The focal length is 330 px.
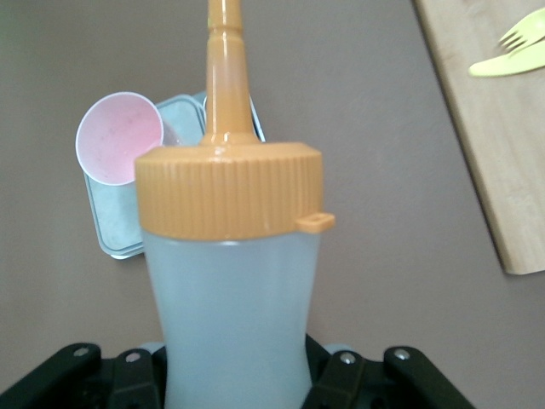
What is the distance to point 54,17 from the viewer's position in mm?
431

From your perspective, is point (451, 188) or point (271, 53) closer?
point (451, 188)

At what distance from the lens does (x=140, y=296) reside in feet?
1.210

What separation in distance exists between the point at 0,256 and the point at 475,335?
0.541 m

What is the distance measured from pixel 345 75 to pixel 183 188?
1.088ft

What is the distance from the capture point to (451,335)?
311 millimetres

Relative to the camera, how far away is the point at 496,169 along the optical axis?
1.000ft

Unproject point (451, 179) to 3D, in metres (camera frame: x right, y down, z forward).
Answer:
(0.176, -0.027, 0.326)

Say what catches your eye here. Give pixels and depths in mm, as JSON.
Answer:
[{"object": "sauce", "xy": [234, 281], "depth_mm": 76}]

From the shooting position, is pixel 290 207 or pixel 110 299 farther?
pixel 110 299

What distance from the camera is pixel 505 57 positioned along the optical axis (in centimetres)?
31.1

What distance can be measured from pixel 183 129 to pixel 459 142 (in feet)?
0.921

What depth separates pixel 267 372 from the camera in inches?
3.41

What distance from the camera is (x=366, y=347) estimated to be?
32.3 centimetres

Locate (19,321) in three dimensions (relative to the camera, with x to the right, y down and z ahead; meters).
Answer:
(-0.305, 0.138, 0.390)

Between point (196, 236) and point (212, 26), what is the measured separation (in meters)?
0.056

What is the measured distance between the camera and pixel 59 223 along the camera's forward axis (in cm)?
39.6

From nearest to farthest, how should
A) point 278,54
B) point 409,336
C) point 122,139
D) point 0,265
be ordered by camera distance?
point 122,139
point 409,336
point 278,54
point 0,265
